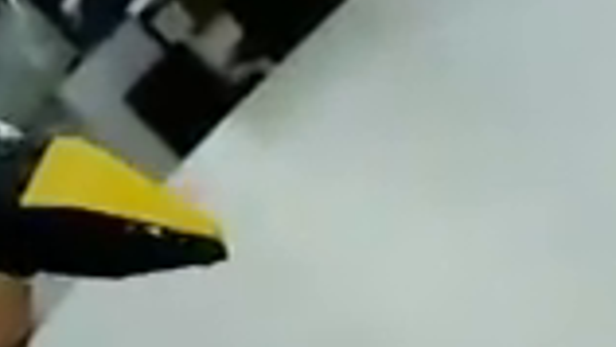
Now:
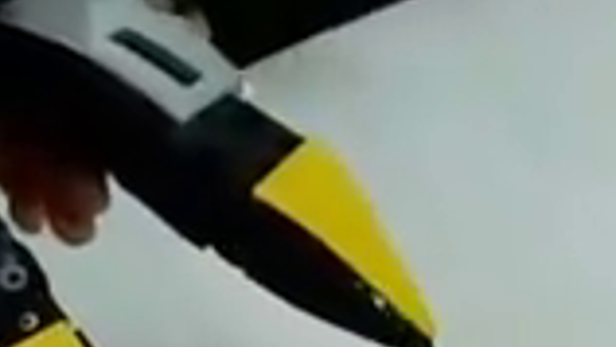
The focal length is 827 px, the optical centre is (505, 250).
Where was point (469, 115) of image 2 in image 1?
out of view
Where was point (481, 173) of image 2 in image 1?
out of view
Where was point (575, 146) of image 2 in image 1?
out of view
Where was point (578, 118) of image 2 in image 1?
out of view
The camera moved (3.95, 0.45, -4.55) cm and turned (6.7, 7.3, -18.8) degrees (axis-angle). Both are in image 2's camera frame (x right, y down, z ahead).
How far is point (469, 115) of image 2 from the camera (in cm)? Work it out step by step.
Match in image 1: out of view, so can't triangulate
Depth ≈ 38.3 cm
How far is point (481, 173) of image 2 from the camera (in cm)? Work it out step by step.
Match in image 1: out of view, so can't triangulate
Depth ≈ 32.1 cm
